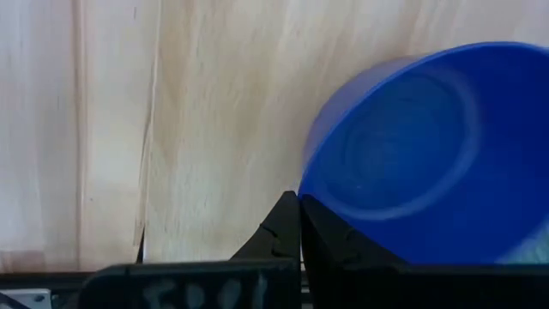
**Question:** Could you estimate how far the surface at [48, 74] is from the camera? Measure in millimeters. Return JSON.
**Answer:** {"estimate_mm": 224}

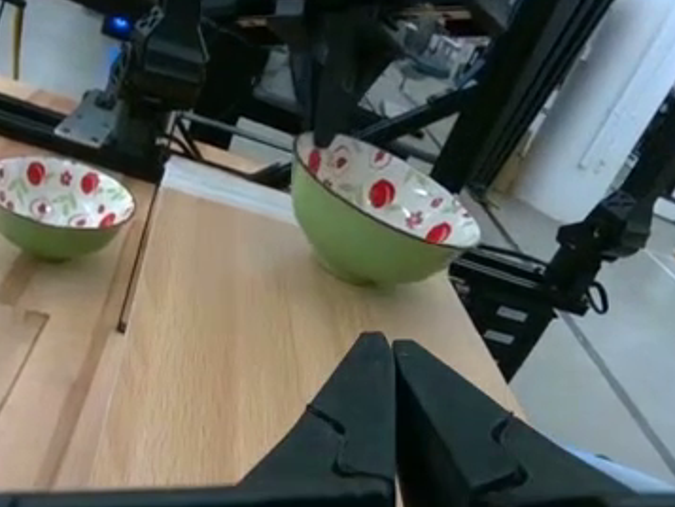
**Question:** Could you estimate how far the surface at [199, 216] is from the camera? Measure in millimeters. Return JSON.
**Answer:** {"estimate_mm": 354}

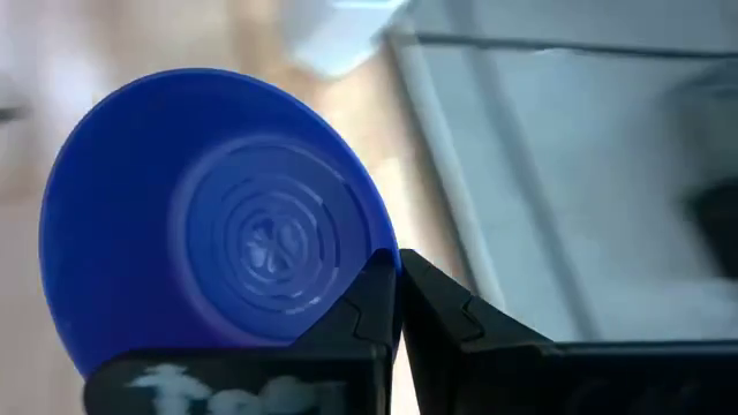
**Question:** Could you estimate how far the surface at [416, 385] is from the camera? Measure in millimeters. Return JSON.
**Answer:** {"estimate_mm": 86}

